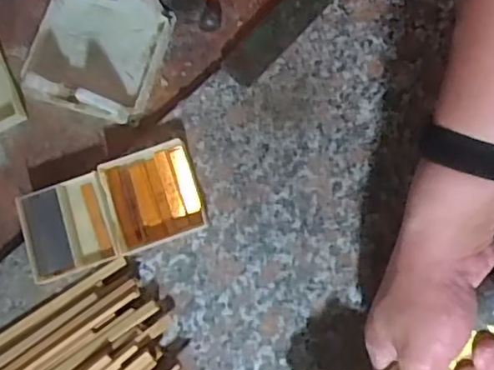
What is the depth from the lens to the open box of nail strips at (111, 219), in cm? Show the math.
Edge pixels: (24, 241), (198, 181)
True size parallel to the image plane: about 14.7 cm
Size in the image = sqrt((198 - 24)^2 + (241 - 181)^2) = 184 px
Focal length: about 570 px
Depth = focal length * true size / size in the image = 570 * 14.7 / 184 = 45.5 cm
